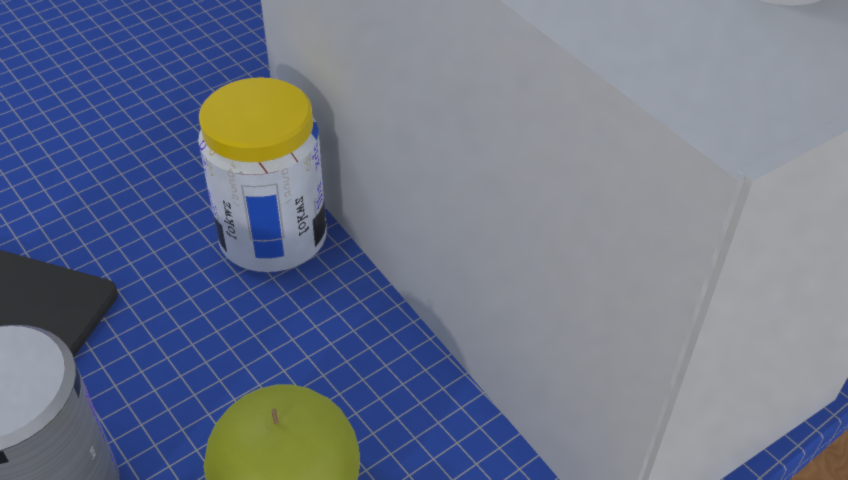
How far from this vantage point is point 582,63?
1.218 feet

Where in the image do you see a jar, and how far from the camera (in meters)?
[263, 173], 0.577 meters

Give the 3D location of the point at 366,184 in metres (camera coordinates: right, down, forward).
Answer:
(-0.036, -0.035, 0.608)

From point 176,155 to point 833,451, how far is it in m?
0.646

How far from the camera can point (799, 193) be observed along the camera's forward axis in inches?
13.93

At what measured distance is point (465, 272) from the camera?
1.760 ft

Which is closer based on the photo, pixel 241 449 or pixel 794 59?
pixel 794 59

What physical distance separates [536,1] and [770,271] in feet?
0.479

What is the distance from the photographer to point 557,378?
0.494 metres

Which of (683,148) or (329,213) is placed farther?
(329,213)

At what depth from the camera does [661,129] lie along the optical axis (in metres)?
0.348

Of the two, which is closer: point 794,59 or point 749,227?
point 749,227

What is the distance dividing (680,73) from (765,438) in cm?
26.6

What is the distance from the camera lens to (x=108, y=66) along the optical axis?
806 mm

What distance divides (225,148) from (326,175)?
0.106 meters

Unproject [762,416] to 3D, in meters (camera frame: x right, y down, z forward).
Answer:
(0.180, 0.094, 0.511)

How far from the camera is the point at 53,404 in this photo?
44.2 cm

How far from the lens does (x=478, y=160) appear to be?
47.2cm
